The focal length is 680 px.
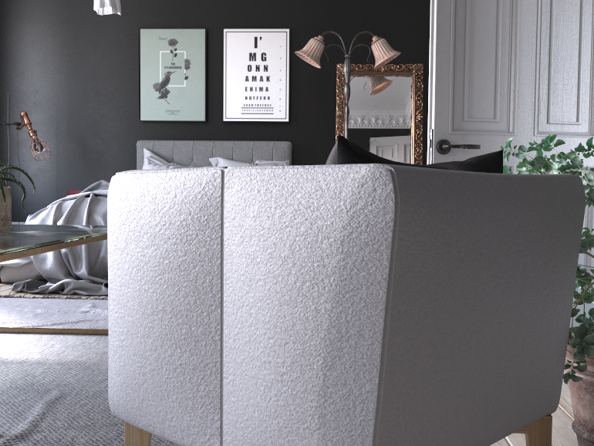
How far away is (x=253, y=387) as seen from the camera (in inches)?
47.0

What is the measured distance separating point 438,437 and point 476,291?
0.84 ft

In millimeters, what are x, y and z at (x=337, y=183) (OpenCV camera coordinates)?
(63, -62, 1062)

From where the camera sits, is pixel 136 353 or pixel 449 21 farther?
pixel 449 21

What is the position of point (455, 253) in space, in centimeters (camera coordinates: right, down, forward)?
(26, 5, 110)

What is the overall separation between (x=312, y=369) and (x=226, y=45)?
284 inches

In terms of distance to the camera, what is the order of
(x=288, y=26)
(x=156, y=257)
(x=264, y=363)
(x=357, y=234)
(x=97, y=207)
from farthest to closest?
(x=288, y=26), (x=97, y=207), (x=156, y=257), (x=264, y=363), (x=357, y=234)

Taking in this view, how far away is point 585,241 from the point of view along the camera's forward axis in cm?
178

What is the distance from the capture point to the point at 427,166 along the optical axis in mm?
1441

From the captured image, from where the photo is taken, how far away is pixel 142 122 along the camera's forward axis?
8043 millimetres

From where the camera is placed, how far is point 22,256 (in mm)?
2235

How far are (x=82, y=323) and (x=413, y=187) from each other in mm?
3134

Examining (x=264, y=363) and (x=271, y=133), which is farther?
(x=271, y=133)

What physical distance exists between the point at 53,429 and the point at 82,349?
109 centimetres

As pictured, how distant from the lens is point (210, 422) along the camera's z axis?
4.22 feet

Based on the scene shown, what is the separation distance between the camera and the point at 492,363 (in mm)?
1232

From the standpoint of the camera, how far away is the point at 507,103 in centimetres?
364

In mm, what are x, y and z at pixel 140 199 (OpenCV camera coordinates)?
(-319, -48, 1396)

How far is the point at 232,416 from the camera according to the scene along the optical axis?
1.24m

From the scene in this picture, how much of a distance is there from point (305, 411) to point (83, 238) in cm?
189

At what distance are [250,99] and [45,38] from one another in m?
2.52

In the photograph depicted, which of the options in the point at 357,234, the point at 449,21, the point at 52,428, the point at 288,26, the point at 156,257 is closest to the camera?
the point at 357,234

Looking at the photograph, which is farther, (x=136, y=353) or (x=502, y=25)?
(x=502, y=25)
